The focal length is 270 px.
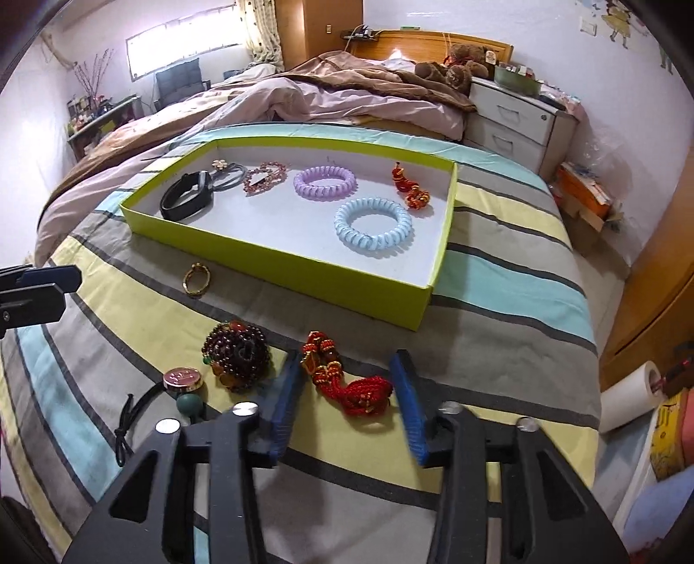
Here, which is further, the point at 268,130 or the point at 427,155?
the point at 268,130

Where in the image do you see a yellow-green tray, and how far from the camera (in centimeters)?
(269, 256), 13.1 centimeters

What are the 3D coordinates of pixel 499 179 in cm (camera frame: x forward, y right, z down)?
(24.0, 17.0, -12.3)

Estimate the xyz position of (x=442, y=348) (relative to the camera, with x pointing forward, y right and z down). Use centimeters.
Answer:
(12.6, 4.9, 2.9)

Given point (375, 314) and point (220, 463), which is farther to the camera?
point (375, 314)

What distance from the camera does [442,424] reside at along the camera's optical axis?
7.3 cm

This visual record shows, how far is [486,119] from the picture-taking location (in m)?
0.824

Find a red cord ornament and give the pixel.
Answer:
(363,396)

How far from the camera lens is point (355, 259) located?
16.5 centimetres

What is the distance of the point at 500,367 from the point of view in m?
0.116

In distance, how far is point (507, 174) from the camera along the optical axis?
0.821ft

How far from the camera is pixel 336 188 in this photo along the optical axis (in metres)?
0.206

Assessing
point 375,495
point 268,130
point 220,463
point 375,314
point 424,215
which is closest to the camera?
point 220,463

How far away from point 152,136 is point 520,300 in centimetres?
98.4

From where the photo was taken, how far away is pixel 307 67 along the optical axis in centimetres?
154.1

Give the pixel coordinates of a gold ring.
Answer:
(196,280)

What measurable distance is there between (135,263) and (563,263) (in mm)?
354

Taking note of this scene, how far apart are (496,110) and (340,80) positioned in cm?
62.7

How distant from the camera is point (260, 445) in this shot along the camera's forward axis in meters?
0.065

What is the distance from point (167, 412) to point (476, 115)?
1.279 m

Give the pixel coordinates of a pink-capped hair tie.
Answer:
[182,380]

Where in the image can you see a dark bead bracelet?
(238, 362)

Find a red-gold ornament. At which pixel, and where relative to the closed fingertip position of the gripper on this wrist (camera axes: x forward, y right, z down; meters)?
(410, 186), offset (0.080, 0.054, -0.125)
